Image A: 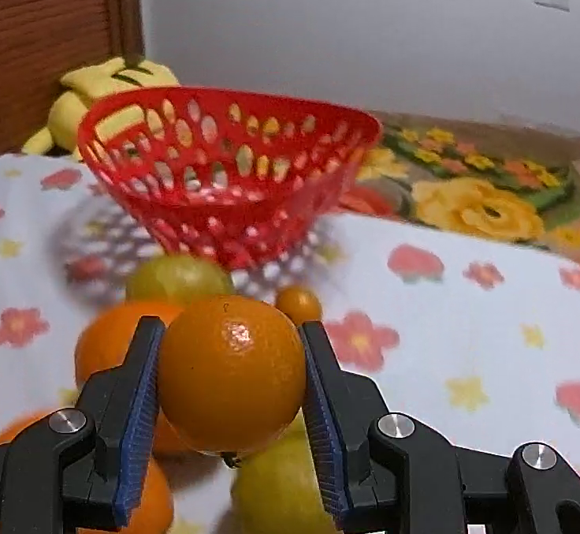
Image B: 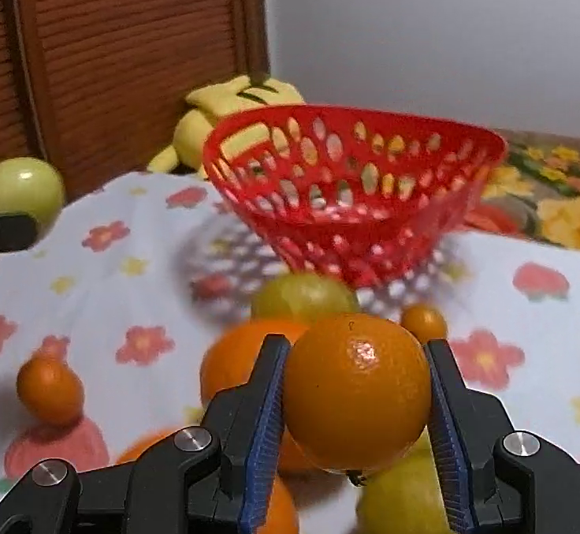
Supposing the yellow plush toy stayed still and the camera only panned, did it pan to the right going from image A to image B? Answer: no
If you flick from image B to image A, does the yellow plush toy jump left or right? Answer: left
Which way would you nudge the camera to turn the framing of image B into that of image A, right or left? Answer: right
